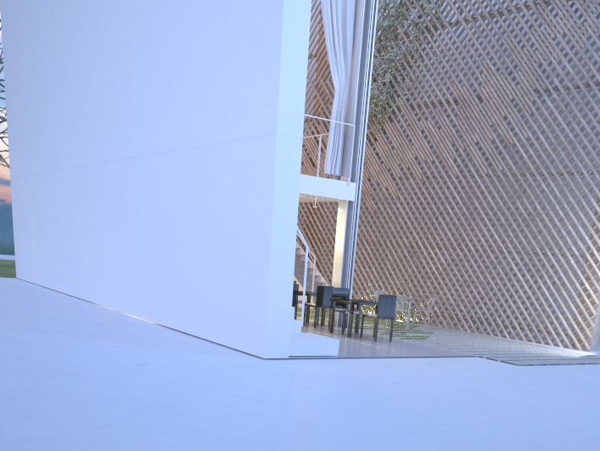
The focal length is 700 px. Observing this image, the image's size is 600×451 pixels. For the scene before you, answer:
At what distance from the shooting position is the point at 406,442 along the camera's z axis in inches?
109

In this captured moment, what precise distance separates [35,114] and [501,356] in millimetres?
6761

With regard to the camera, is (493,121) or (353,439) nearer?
(353,439)

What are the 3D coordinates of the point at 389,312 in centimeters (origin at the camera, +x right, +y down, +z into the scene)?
(80, 74, 642)

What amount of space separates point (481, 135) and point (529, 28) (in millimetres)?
1038

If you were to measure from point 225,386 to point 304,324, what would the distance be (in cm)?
381

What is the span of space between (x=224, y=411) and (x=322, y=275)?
741cm

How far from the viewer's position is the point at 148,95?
6.67 meters

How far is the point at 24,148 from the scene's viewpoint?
1048cm

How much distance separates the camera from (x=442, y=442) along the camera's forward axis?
2809 mm

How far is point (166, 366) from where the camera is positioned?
422 cm

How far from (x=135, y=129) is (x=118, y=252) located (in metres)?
1.15

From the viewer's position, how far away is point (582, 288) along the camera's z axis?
7316mm

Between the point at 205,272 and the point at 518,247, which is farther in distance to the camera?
the point at 518,247

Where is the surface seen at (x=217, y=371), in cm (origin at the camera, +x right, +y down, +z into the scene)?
(-50, 82, 417)

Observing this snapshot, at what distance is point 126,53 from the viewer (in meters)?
7.12

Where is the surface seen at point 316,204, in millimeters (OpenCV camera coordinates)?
(245, -263, 10767)

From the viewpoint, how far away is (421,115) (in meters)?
9.25

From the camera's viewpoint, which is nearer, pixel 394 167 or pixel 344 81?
pixel 344 81

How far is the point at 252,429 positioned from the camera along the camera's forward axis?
9.22ft

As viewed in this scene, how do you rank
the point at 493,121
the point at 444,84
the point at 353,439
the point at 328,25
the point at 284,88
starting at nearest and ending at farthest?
the point at 353,439
the point at 284,88
the point at 328,25
the point at 493,121
the point at 444,84

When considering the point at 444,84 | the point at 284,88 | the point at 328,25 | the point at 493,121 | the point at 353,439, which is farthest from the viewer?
the point at 444,84

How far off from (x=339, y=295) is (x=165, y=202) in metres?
1.83
